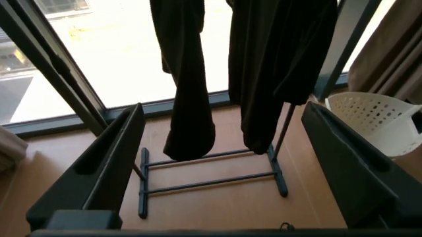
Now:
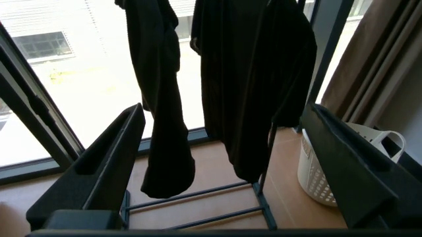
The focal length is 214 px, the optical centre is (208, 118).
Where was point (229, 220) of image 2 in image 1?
[242, 182]
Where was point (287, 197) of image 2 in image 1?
[301, 165]
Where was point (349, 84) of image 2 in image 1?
[385, 51]
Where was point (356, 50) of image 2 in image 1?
[403, 10]
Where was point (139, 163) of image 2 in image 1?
[159, 123]
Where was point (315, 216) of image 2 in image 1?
[327, 185]
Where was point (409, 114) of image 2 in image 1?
out of view
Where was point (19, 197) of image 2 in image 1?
[50, 148]
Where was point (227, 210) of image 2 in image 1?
[241, 173]
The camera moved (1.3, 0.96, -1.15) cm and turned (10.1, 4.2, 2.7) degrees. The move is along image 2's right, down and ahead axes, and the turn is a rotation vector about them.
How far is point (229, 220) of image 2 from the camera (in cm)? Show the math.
Match in image 1: (242, 182)
Lens distortion: small
With the camera's turn undone = (242, 182) rotated by (-10.1, -4.2, -2.7) degrees = (232, 224)
Disparity in y = 224 - 220 = 4 px, too small to triangulate
Estimated depth: about 111.5 cm
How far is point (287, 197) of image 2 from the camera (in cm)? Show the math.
Match in image 1: (301, 165)
Lens distortion: small
With the camera's turn undone = (301, 165) rotated by (-10.1, -4.2, -2.7) degrees = (290, 200)
Disparity in x = 290 - 287 = 3 px, too small to triangulate
Estimated depth: about 119.5 cm
